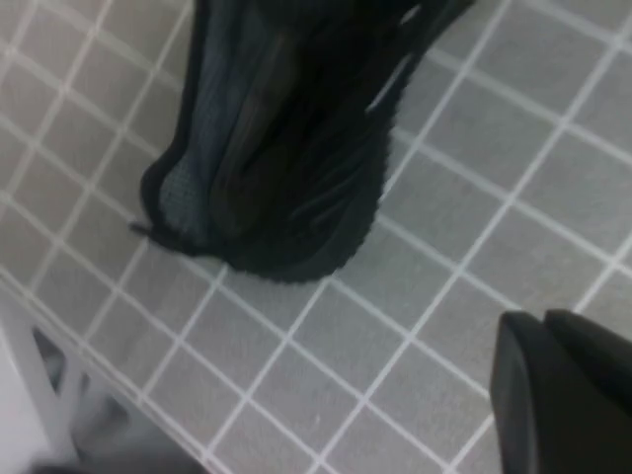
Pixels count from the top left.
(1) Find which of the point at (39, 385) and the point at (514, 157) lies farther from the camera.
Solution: point at (39, 385)
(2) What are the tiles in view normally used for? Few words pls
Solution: Covering a floor or other surface
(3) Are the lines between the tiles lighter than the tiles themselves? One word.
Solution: Yes
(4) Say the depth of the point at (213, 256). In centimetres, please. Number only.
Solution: 31.1
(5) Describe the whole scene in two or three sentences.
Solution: A dark, mesh-like item with a rounded end lies at the top, left of centre, on grey square tiles with lighter grout lines. A blurry dark shape pokes in at the lower right, and there's a blurred pale and dark area at the lower left. The image is soft and a bit dim.
